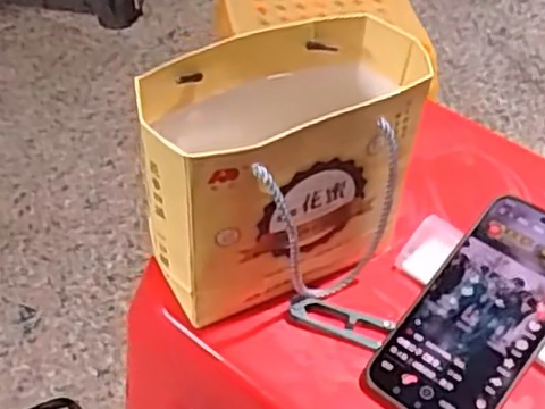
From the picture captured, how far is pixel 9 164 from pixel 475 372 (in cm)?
95.2

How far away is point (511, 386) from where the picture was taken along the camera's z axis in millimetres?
444

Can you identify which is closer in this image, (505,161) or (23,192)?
(505,161)

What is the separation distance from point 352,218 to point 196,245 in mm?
103

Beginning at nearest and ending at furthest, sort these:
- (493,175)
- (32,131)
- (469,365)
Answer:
1. (469,365)
2. (493,175)
3. (32,131)

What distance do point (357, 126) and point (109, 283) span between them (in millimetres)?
741

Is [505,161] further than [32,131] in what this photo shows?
No

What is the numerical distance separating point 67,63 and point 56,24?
0.13 metres

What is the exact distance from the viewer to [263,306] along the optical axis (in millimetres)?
494

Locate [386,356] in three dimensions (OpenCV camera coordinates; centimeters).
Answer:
(6.9, 9.1, 46.2)

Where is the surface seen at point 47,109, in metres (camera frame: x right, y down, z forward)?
(-0.382, -0.161, 1.311)

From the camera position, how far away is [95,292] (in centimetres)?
107.6

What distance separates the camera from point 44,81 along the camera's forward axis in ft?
4.41

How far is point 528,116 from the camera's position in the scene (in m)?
1.33

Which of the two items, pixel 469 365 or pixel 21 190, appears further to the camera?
pixel 21 190

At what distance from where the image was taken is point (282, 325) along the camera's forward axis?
486 millimetres

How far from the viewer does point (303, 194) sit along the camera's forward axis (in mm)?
432

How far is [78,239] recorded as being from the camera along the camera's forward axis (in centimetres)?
113.7

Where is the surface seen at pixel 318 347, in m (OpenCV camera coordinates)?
(0.029, 0.089, 0.479)

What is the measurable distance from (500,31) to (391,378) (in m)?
1.16

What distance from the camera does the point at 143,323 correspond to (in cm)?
52.0

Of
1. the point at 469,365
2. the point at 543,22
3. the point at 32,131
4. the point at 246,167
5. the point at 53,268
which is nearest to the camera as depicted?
the point at 246,167

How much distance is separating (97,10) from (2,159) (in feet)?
1.35
